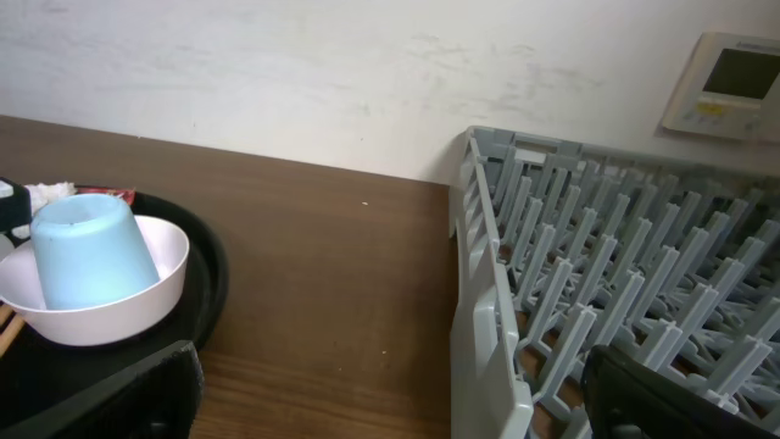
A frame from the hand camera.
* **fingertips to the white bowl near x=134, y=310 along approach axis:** 0.16 m.
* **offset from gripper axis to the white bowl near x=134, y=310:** Left 0.18 m, down 0.11 m.
